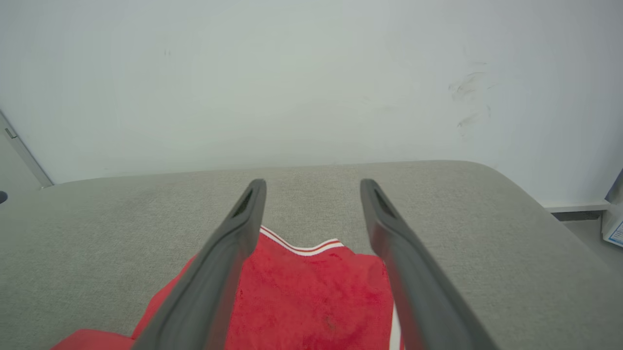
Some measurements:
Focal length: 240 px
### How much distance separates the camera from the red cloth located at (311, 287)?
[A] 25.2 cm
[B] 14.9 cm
A

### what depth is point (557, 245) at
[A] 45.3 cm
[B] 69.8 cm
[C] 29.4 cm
C

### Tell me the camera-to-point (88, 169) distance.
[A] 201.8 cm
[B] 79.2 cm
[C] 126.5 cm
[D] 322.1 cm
B

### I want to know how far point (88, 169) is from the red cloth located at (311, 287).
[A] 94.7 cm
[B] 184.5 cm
A

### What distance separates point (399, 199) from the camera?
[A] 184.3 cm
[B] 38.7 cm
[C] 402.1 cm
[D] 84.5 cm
B

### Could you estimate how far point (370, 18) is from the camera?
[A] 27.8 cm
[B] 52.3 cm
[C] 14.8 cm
B

